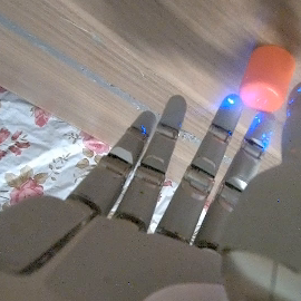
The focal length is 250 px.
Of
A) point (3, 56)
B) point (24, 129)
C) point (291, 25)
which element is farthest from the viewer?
point (24, 129)

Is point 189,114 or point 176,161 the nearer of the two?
point 189,114

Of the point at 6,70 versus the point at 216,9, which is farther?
the point at 6,70

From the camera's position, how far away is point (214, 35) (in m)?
0.154

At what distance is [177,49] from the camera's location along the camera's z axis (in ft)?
0.594

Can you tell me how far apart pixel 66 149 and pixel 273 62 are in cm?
44.8

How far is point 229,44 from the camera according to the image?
0.503ft

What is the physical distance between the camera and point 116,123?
0.378 meters

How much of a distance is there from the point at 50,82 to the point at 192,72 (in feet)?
0.744

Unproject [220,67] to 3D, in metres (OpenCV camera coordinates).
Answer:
(0.050, -0.053, 0.175)

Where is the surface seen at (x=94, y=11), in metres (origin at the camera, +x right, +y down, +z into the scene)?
(-0.037, -0.088, 0.192)

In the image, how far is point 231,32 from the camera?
0.146 meters

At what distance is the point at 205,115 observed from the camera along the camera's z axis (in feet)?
0.789

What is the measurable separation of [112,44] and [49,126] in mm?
339

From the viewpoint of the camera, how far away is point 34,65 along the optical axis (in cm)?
32.9

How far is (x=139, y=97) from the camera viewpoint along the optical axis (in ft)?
0.897

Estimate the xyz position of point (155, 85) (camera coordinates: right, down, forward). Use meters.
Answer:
(0.006, -0.054, 0.236)

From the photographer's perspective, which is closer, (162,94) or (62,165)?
(162,94)

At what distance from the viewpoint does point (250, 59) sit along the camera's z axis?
144 mm

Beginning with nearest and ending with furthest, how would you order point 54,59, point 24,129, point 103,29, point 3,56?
point 103,29
point 54,59
point 3,56
point 24,129

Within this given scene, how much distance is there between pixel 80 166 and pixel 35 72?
0.672ft

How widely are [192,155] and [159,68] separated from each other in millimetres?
162

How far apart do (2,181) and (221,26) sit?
0.464 m
